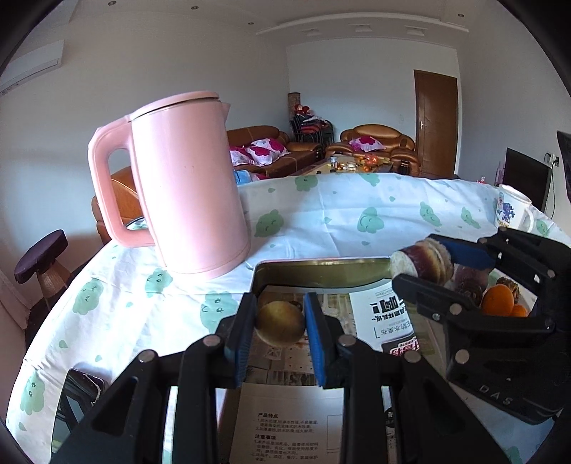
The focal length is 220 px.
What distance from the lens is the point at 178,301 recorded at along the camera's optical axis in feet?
0.785

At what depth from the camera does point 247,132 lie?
2.846 metres

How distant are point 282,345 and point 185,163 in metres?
0.200

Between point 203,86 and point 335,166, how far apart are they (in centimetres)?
210.2

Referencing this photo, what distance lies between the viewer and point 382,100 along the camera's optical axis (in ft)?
10.209

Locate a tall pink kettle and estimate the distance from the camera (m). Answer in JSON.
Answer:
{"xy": [189, 185], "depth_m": 0.220}

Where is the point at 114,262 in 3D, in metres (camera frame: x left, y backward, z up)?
(0.264, -0.276, -0.029)

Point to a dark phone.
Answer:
(77, 396)

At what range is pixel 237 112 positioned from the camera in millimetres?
2872

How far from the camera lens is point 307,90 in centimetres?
368.5

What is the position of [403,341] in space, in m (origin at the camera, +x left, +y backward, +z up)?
(-0.114, -0.163, -0.090)

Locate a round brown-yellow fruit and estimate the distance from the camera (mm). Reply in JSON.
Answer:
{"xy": [280, 323], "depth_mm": 104}

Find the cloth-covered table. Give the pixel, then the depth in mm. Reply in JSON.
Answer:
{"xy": [357, 211], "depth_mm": 370}

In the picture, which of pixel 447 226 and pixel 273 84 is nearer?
pixel 447 226

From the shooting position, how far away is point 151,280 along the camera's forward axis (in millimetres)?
273

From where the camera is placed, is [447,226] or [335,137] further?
[335,137]

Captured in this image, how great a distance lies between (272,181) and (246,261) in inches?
7.24

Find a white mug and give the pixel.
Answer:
(512, 212)

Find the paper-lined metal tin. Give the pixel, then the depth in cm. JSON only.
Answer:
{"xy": [321, 268], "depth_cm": 22.1}

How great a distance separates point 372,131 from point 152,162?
155.13 inches

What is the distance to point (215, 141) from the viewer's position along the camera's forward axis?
8.71 inches

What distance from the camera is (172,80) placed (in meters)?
1.830

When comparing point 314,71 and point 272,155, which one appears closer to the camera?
point 272,155
